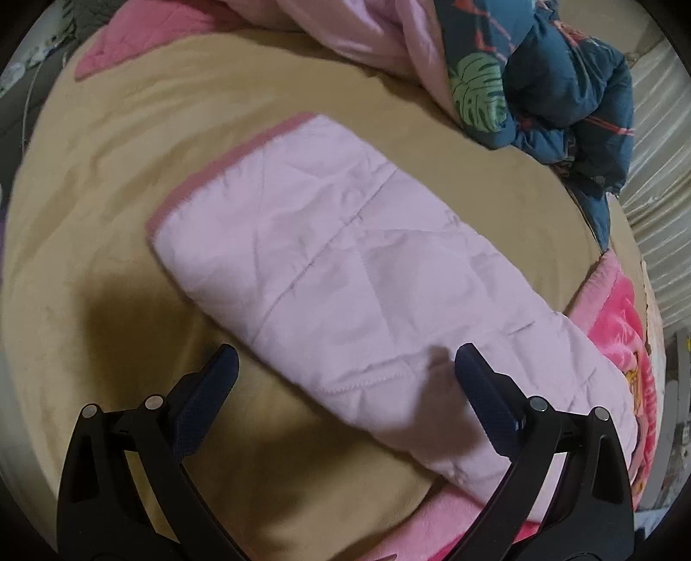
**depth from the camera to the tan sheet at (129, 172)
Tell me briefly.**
The tan sheet at (129, 172) sits about 0.129m away.

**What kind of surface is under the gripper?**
It looks like a bed or similar soft surface covered with a tan sheet.

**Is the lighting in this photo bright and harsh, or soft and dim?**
Soft and somewhat dim

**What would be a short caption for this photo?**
Gripper above a pale pink cloth on a bed

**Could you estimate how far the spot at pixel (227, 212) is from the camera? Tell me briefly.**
Looks like 0.118m.

